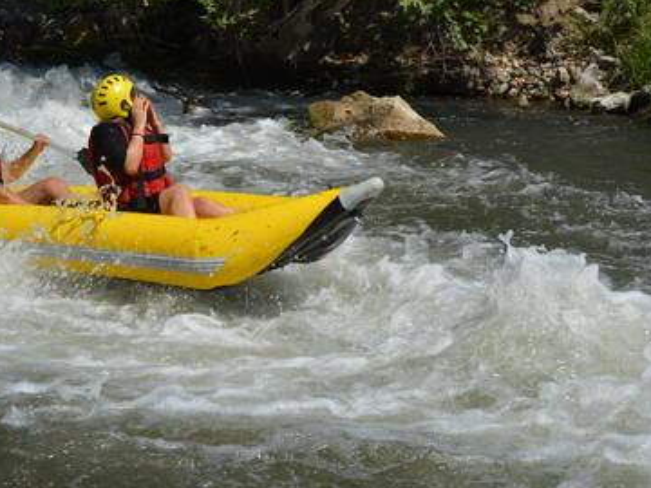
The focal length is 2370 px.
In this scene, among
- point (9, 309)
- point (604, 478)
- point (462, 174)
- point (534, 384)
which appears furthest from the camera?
point (462, 174)

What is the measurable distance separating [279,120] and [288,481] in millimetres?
12398

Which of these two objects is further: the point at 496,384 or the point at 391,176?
the point at 391,176

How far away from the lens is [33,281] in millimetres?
11345

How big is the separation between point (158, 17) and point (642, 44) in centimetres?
620

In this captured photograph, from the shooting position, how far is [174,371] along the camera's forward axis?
9118 millimetres

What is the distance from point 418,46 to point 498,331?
12.6 metres

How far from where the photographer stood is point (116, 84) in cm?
1101

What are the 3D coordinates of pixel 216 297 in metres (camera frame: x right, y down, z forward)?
(-0.51, 0.25, 11.09)

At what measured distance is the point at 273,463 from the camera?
24.4ft

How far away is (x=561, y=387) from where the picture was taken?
8.55 meters

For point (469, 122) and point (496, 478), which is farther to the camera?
point (469, 122)

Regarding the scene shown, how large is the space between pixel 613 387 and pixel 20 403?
2101 millimetres

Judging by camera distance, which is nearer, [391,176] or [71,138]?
[391,176]

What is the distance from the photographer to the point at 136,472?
7.29 m

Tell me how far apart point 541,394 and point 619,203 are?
599cm

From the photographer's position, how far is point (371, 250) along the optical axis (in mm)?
12550

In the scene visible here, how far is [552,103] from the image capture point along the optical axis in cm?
2025

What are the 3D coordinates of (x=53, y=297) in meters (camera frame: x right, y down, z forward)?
(-1.29, 0.25, 11.21)

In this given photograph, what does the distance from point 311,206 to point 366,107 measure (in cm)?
845

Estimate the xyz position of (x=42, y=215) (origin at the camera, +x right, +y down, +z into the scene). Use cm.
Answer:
(-136, -13, 1138)

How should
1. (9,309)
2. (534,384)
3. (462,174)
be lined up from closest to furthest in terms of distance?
(534,384), (9,309), (462,174)

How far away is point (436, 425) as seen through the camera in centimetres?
803
